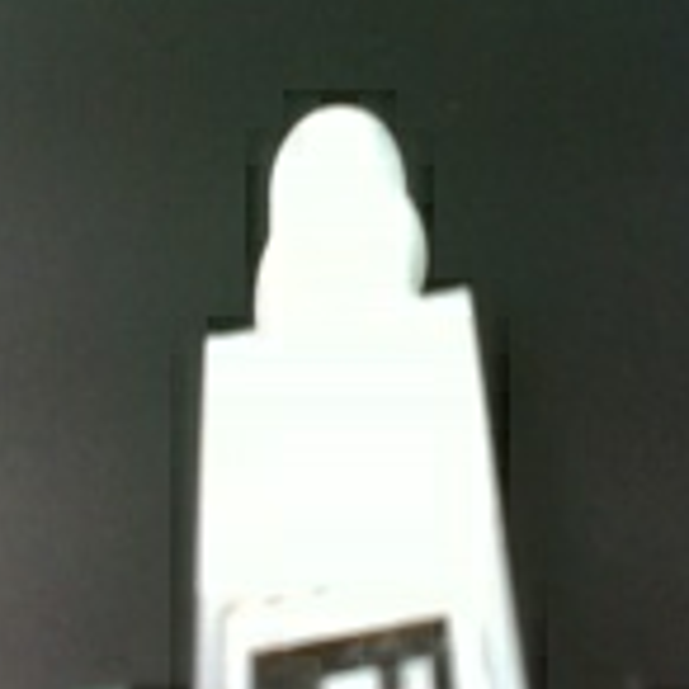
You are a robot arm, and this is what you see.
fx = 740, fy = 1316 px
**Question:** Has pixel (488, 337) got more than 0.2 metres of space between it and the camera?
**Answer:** no

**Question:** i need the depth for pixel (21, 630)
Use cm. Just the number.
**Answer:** 11.3

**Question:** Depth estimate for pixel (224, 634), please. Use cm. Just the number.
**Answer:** 7.3

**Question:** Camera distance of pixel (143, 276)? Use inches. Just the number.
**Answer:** 5.3

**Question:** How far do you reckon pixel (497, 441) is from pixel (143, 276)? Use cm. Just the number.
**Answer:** 6.5

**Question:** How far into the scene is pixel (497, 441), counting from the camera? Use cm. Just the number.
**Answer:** 11.6

